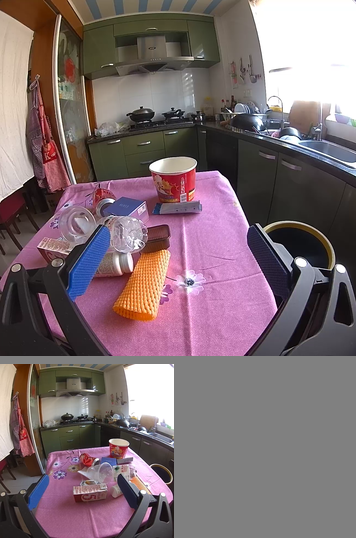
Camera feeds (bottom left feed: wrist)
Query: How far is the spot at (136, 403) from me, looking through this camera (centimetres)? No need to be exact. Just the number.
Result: 128
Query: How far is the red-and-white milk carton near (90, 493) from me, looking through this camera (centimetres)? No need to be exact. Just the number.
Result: 24
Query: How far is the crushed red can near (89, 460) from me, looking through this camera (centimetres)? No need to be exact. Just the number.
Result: 41
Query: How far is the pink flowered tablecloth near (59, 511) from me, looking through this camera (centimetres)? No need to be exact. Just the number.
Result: 21
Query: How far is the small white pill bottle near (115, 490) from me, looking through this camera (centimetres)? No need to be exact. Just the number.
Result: 26
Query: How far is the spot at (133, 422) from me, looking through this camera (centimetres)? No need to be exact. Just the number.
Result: 139
